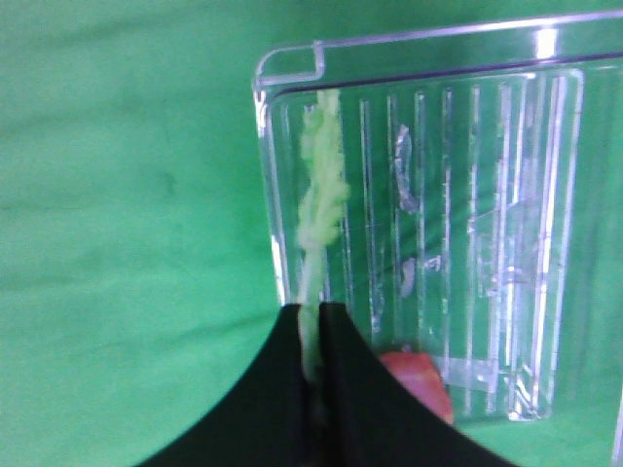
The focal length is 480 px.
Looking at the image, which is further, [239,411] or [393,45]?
[393,45]

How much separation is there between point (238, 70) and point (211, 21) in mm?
20

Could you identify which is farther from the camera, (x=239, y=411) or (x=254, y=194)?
(x=254, y=194)

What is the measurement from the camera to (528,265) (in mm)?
221

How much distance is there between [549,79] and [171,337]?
199 millimetres

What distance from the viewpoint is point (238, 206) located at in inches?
8.17

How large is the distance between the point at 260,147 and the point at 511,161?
0.107 meters

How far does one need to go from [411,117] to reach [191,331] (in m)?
0.139

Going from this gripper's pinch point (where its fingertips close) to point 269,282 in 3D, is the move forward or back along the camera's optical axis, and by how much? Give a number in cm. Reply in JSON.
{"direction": "forward", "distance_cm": 9.9}

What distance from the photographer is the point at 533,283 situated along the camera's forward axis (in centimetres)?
22.4

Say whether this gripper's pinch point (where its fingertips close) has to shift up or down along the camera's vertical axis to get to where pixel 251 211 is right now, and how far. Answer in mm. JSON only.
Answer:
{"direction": "up", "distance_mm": 32}

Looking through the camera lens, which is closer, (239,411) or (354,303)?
(239,411)

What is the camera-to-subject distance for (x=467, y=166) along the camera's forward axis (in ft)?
0.674

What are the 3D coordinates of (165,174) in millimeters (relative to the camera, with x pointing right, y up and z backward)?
(-60, 16, -202)

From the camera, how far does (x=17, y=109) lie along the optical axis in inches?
7.52

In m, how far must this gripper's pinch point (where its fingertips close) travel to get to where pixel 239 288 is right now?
0.104

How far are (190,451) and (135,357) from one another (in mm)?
184

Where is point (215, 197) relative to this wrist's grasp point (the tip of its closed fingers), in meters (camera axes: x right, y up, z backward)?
(-0.040, 0.038, -0.085)

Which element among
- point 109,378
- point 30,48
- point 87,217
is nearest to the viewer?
point 30,48

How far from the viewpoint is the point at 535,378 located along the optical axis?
240 mm

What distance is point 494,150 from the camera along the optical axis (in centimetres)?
20.3

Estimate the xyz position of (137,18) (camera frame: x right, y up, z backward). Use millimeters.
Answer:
(-64, 73, -182)

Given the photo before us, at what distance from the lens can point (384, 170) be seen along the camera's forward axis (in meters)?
0.204

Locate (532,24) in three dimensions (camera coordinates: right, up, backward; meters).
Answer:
(0.087, 0.073, -0.189)

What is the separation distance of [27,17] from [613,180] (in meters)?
0.245

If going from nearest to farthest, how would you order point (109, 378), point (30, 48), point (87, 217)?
point (30, 48) < point (87, 217) < point (109, 378)

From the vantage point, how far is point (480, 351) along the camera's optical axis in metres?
0.234
